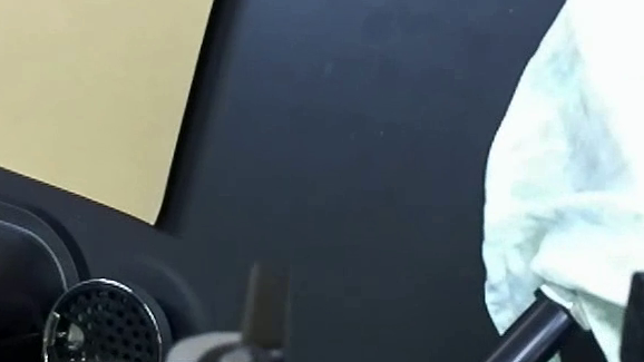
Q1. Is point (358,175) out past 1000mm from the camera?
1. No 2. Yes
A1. 1. No

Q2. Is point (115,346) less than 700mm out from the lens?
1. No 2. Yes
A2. 2. Yes

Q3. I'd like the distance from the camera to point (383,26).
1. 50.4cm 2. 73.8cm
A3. 1. 50.4cm

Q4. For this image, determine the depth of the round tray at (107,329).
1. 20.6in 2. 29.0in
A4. 1. 20.6in

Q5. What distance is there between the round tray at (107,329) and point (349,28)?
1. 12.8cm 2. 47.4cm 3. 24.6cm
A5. 3. 24.6cm

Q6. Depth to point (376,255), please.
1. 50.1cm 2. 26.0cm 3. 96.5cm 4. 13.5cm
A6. 1. 50.1cm

